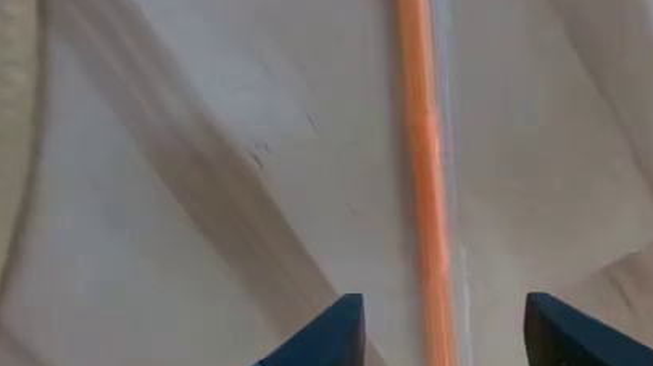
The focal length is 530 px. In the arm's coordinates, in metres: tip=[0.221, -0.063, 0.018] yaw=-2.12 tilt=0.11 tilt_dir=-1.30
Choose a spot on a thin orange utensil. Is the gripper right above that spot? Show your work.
Thin orange utensil: at (424, 220)
Where the gripper would land: (436, 271)
Error right in the picture ≈ -0.003 m
Error up in the picture ≈ 0.015 m
Picture right, in the arm's axes = (cos(yaw), sin(yaw)) = (cos(-2.12), sin(-2.12)) = (-0.522, -0.853)
Picture up, in the arm's axes = (-sin(yaw), cos(yaw)) = (0.853, -0.522)
Move = error right × picture right + error up × picture up = -0.003 × (-0.522, -0.853) + 0.015 × (0.853, -0.522) = (0.014, -0.005) m
Target = tip + move = (0.221, -0.063) + (0.014, -0.005) = (0.235, -0.068) m
Length of the move = √(0.014² + (-0.005)²) = 0.015 m
Lined up (within 0.02 m)? 0.015 < 0.02, so yes
